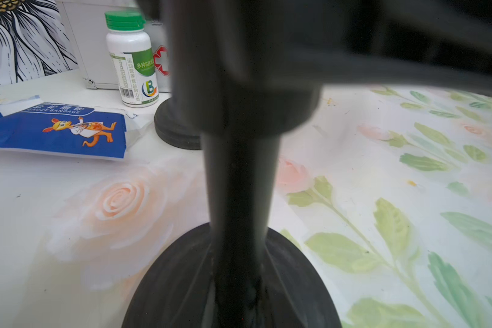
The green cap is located 27 cm from the end effector's fingertips.
